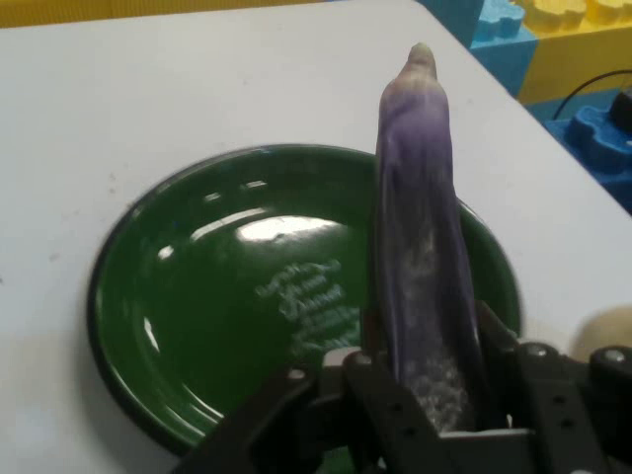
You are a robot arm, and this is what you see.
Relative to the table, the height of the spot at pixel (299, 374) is 0.153 m.
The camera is 0.275 m above the table.
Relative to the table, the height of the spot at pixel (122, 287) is 0.022 m.
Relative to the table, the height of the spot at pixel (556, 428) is 0.180 m.
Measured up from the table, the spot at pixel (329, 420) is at 0.149 m.
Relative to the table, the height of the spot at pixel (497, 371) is 0.144 m.
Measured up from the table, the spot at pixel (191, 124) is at 0.000 m.
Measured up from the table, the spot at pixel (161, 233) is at 0.017 m.
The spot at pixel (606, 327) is 0.068 m above the table.
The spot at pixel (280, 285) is 0.000 m above the table.
